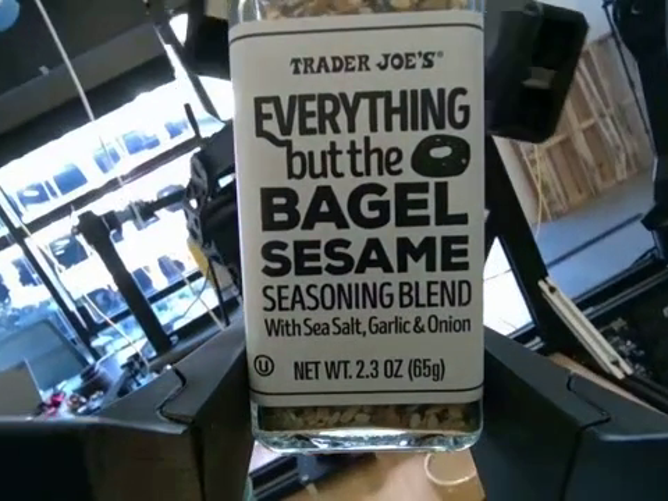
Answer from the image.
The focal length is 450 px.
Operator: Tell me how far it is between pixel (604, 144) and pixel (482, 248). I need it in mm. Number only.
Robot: 3880
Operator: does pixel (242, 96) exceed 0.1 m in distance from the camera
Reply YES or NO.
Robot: NO.
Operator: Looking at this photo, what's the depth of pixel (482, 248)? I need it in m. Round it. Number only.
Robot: 0.08
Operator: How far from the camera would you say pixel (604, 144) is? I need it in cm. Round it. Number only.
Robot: 335
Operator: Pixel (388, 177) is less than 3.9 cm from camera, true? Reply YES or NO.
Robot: NO.
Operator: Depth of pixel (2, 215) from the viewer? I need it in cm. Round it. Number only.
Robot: 292
